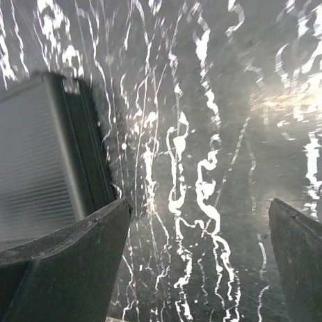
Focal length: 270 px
**the case at column 26, row 167 less than 20 cm from the end effector fingertips
(yes/no)**
no

